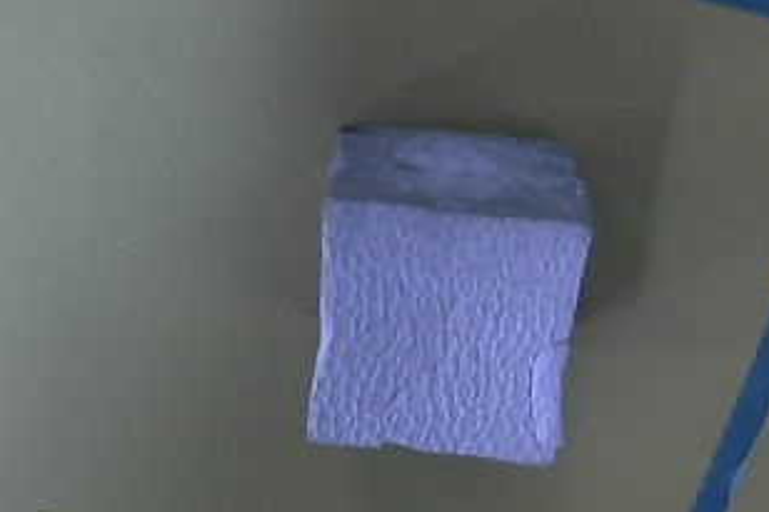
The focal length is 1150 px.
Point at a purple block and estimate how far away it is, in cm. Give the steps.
Location: (453, 231)
Endpoints: (322, 280), (575, 306)
Size in the image = √((575 - 322)² + (306 - 280)²) = 254 px
Physical size ≈ 5.4 cm
Depth = focal length · physical size / size in the image = 1150 · 5.4 / 254 = 24.4 cm
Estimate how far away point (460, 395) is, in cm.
25.1
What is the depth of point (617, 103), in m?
0.292
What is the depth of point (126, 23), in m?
0.293
